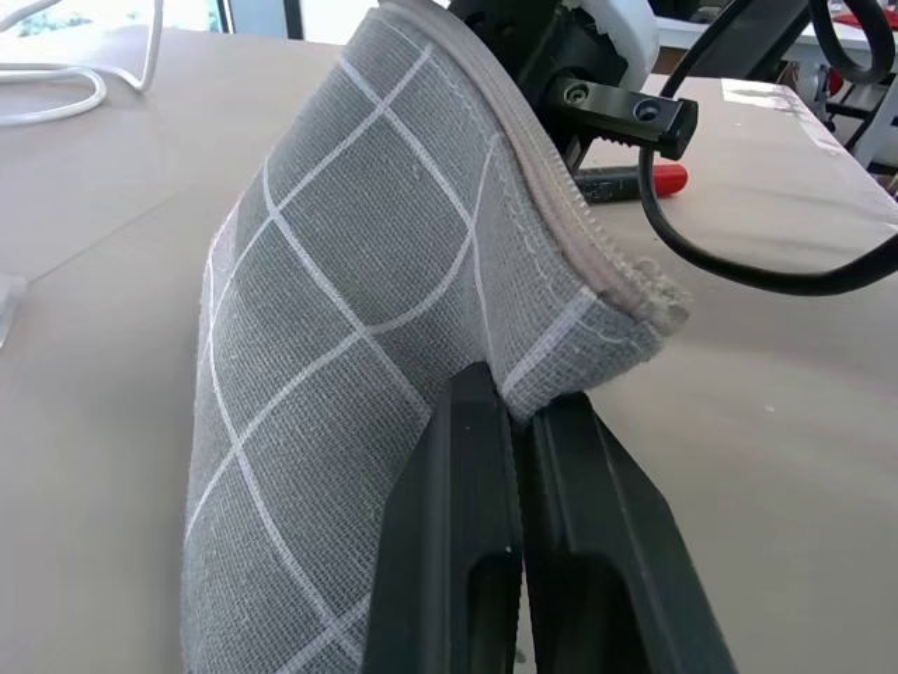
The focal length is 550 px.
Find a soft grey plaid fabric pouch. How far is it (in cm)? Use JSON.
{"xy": [413, 239], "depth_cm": 11.5}
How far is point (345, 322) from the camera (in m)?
0.112
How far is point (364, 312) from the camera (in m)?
0.112
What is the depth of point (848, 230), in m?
0.294
